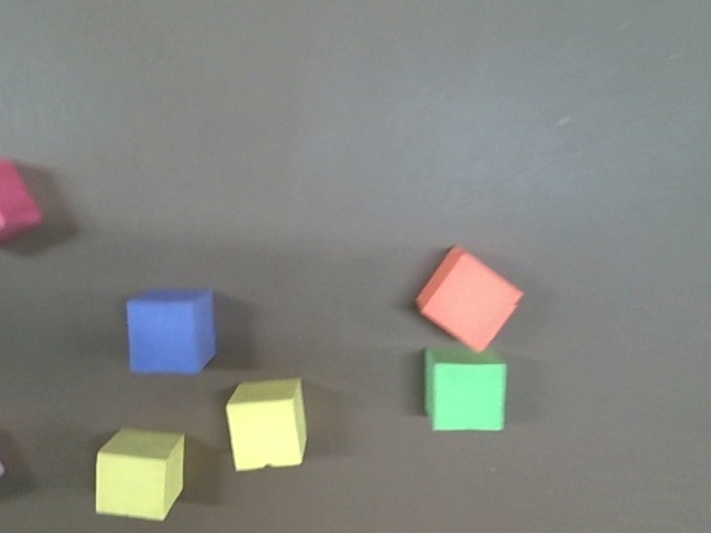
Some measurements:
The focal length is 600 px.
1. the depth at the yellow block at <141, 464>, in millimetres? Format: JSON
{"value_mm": 535}
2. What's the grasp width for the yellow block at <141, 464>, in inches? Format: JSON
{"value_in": 3.1}
